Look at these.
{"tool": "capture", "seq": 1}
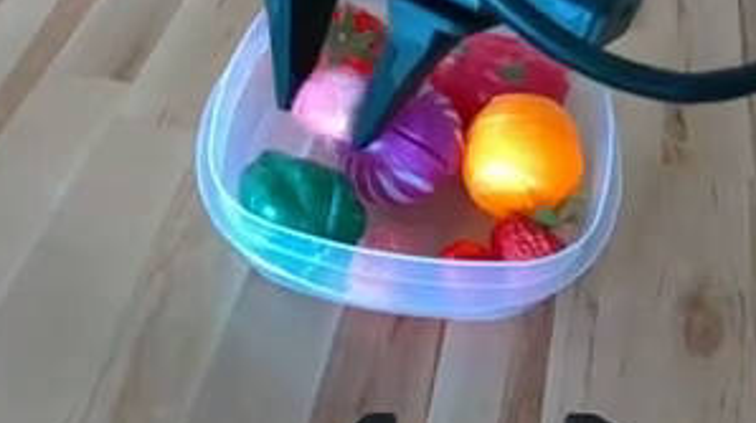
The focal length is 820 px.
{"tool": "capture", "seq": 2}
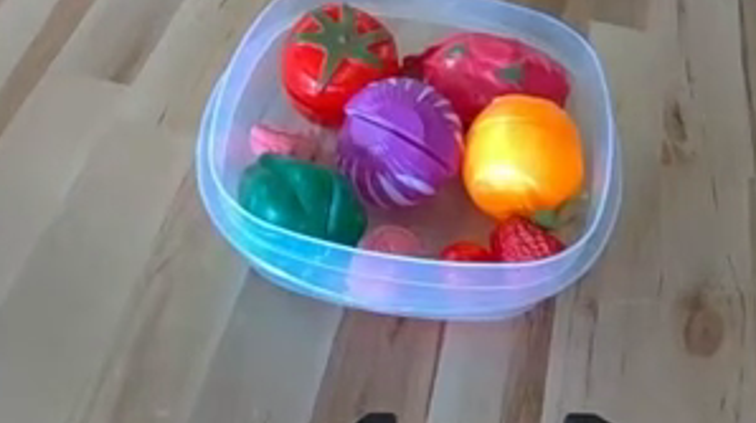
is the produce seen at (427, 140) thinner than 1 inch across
no
